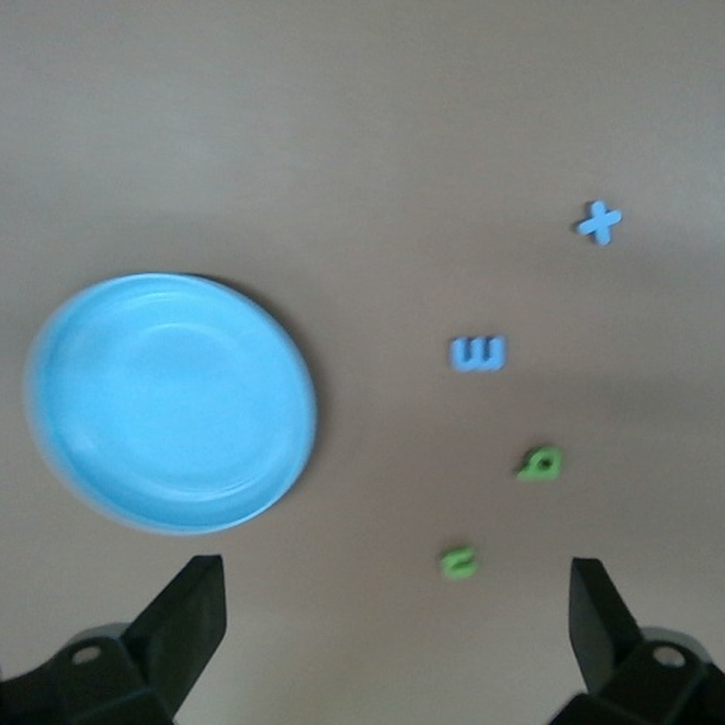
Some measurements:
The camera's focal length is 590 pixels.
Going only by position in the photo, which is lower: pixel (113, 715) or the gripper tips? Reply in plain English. Pixel (113, 715) is lower in the photo.
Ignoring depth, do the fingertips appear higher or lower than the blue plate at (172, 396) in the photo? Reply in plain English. The fingertips are lower in the photo.
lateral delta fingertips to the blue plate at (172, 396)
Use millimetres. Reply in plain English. The sideways correction needed to align the end effector with the blue plate at (172, 396) is 187 millimetres left.
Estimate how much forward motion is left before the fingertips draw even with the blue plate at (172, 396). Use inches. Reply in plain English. Moving straight along its axis, the tool tip reaches the level of the blue plate at (172, 396) after 11 inches.
